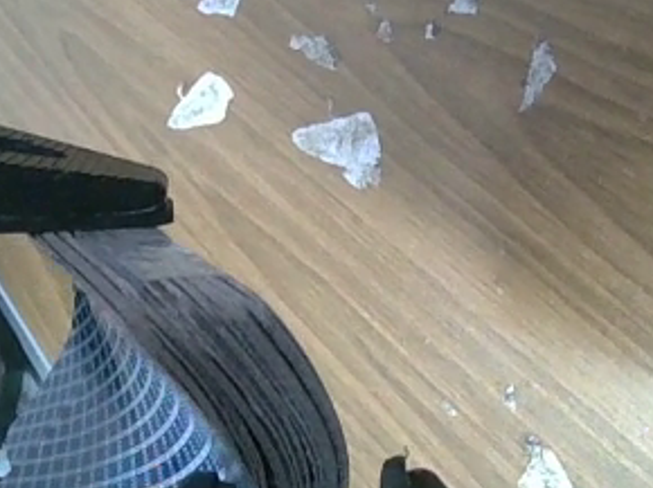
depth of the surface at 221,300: 97mm
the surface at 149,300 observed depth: 95mm
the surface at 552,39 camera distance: 168mm
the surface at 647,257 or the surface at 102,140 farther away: the surface at 102,140
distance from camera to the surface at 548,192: 173mm
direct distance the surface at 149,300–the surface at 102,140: 236mm
